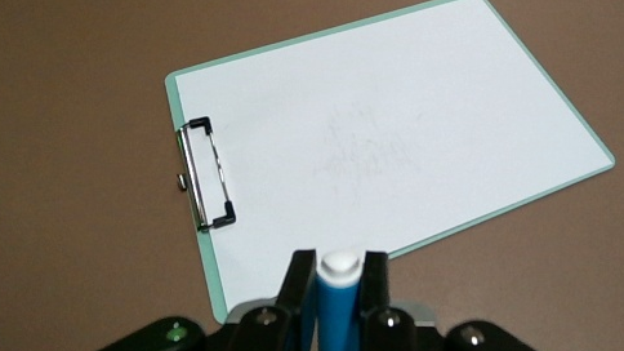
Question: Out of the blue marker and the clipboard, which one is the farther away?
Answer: Given the blue marker and the clipboard, the farther one from the lens is the clipboard.

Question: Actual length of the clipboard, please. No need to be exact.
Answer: The longest side of the clipboard is approximately 31 cm.

